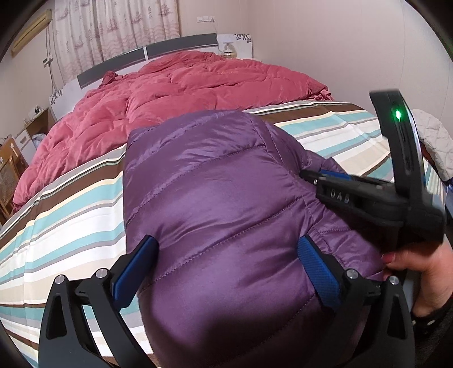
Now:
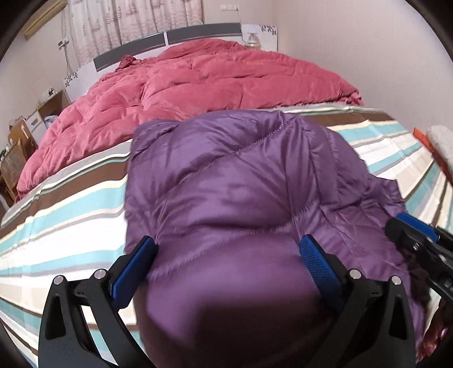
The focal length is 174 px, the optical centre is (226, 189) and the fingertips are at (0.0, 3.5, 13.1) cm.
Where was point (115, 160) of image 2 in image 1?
[109, 164]
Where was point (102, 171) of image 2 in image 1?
[97, 173]
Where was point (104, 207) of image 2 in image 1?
[102, 199]
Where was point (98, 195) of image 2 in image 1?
[97, 191]
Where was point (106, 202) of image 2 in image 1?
[104, 195]
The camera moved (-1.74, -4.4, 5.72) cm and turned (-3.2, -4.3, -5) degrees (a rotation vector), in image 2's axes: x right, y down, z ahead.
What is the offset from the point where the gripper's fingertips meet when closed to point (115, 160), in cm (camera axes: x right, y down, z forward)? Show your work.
In image 1: (109, 164)
Lens distortion: too large to triangulate
Depth ≈ 27.1 cm
Right of the camera ≈ -20.5 cm
Down from the camera ≈ -5.3 cm
From the fingertips = (right, down, depth) - fingertips = (-20.5, -5.3, 27.1) - (0.0, 3.5, 13.1) = (-20.5, -8.8, 14.0) cm
Between the fingers? no
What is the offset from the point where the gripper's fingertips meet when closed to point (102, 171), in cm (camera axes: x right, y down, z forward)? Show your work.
In image 1: (97, 173)
Lens distortion: too large to triangulate
Depth ≈ 25.1 cm
Right of the camera ≈ -22.3 cm
Down from the camera ≈ -3.1 cm
From the fingertips = (right, down, depth) - fingertips = (-22.3, -3.1, 25.1) - (0.0, 3.5, 13.1) = (-22.3, -6.6, 12.0) cm
Between the fingers? no
